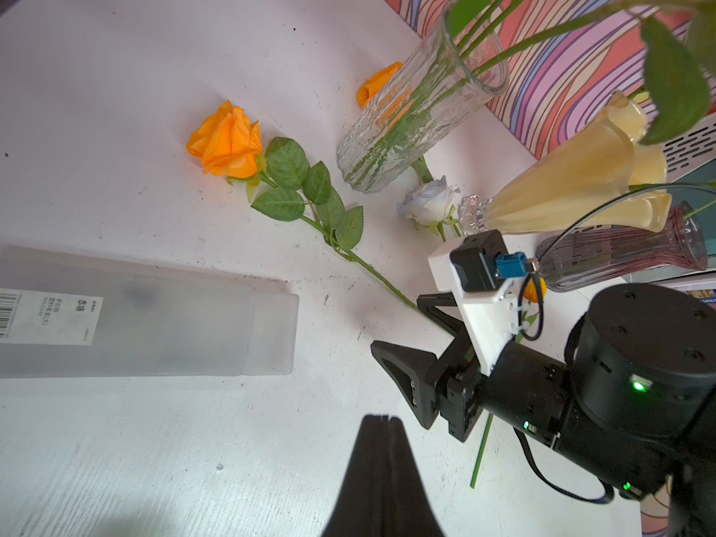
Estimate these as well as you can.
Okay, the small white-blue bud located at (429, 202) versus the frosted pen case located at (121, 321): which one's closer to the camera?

frosted pen case

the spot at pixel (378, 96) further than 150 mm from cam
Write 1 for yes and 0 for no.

1

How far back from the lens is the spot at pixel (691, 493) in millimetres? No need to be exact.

148

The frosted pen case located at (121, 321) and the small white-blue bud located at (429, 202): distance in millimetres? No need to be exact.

321

